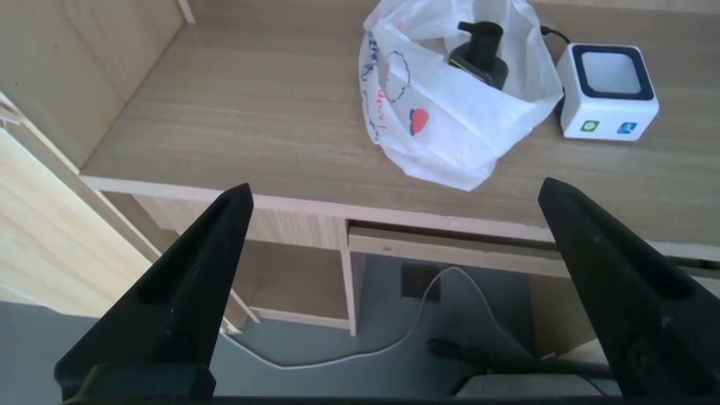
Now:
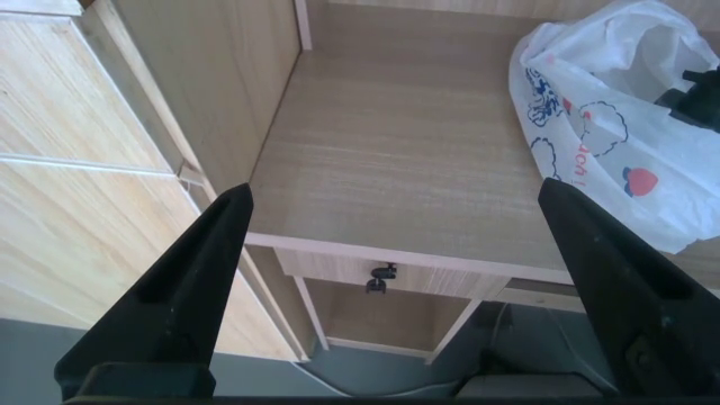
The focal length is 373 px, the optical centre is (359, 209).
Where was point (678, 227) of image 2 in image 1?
[448, 160]
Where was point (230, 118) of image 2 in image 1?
[63, 71]
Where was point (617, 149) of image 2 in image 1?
[405, 93]
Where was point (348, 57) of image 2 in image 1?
[227, 30]
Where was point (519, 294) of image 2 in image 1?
[365, 240]
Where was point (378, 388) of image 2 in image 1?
[305, 357]
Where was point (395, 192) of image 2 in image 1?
[234, 143]
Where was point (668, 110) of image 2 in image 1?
[441, 56]
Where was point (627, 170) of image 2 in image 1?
[412, 111]
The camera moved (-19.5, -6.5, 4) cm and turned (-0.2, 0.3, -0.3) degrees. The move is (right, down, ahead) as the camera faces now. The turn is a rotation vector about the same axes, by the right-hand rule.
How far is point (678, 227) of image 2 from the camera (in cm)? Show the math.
Match in image 1: (448, 160)
Lens distortion: small
Corrected for the turn = (448, 160) rotated by (0.2, -0.3, 0.3) degrees = (446, 159)
Shift in x = 446 - 678 = -232 px
Pixels from centre = 446 - 359 = 87 px
Depth = (focal length × move right - pixels from centre × move ahead) / shift = (373 × (-19.5) - 87 × 4) / (-232) = (-7273.5 - 348) / (-232) = -7621.5 / (-232) = 32.9 cm
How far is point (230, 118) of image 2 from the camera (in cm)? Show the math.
Match in image 1: (63, 71)
Lens distortion: small
Corrected for the turn = (63, 71) rotated by (0.2, -0.3, 0.3) degrees = (60, 67)
Shift in x = 60 - 230 = -170 px
Pixels from centre = 60 - 359 = -299 px
Depth = (focal length × move right - pixels from centre × move ahead) / shift = (373 × (-19.5) - (-299) × 4) / (-170) = (-7273.5 - (-1196)) / (-170) = -6077.5 / (-170) = 35.8 cm
